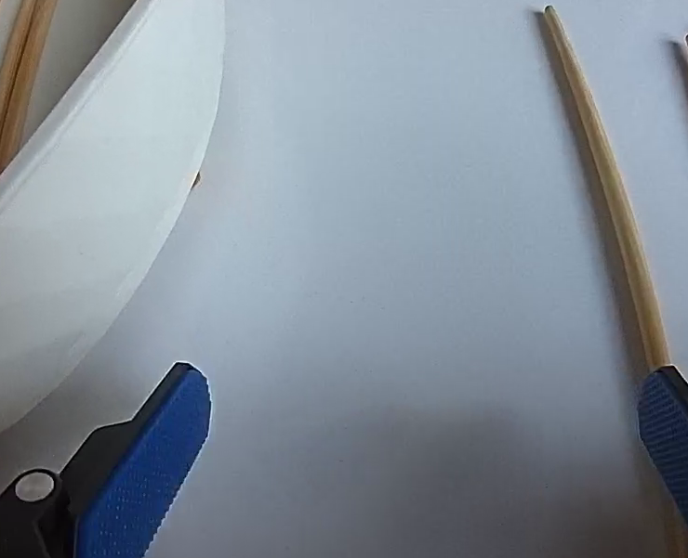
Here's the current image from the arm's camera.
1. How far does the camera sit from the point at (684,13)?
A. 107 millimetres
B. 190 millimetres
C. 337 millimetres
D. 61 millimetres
B. 190 millimetres
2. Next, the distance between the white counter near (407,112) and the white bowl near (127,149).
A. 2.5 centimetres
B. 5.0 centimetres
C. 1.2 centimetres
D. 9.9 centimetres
D. 9.9 centimetres
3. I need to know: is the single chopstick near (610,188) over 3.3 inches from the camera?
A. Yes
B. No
A. Yes
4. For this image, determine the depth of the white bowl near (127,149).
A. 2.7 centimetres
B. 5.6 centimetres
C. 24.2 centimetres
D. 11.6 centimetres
D. 11.6 centimetres
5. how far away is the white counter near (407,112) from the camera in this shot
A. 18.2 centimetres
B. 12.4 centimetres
A. 18.2 centimetres
